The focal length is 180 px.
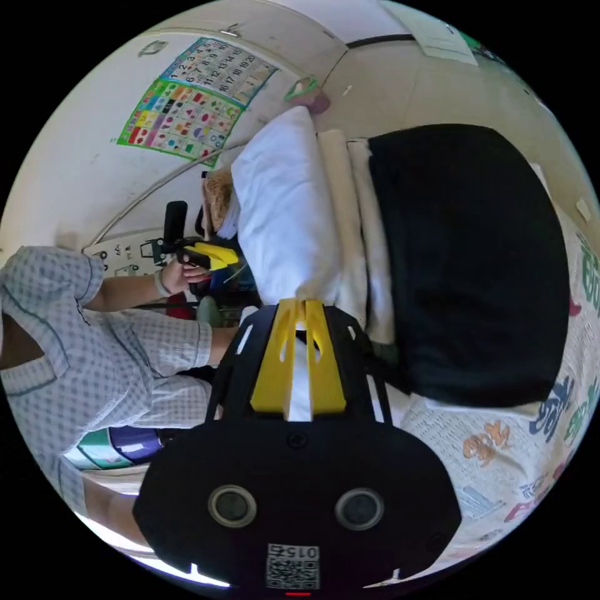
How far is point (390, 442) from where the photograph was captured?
0.041m

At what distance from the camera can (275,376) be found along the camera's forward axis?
0.229 feet

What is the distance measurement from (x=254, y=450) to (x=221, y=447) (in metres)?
0.011

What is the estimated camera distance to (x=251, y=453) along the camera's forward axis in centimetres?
4.0

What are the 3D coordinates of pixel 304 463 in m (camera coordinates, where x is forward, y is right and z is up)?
(0.038, 0.001, -0.045)

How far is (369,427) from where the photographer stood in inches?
1.82

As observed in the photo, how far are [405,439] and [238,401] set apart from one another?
6.2cm

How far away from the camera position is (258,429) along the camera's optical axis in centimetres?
4.6

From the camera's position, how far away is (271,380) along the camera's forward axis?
0.223 feet

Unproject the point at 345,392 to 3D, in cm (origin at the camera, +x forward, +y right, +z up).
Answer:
(6.3, 1.7, -3.4)

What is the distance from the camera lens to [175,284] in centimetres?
32.9

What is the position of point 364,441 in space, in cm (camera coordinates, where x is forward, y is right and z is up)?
(4.2, 1.9, -4.2)

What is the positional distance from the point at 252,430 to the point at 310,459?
0.065 ft

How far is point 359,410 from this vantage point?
5.7 centimetres

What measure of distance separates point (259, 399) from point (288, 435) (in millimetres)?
20

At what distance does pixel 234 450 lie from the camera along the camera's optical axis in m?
0.040
